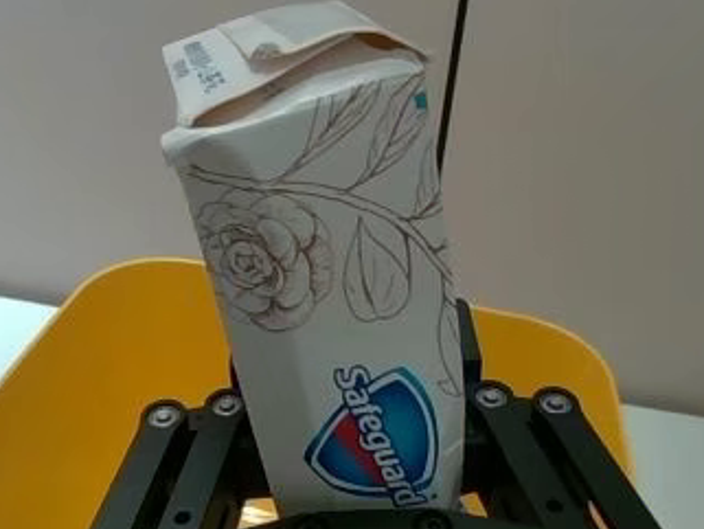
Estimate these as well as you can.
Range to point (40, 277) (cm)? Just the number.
46.1
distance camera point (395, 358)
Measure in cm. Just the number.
12.7
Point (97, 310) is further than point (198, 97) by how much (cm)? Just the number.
18.2
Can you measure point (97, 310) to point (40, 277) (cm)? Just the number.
18.3
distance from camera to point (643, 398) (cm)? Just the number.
43.7
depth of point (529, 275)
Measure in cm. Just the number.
40.7
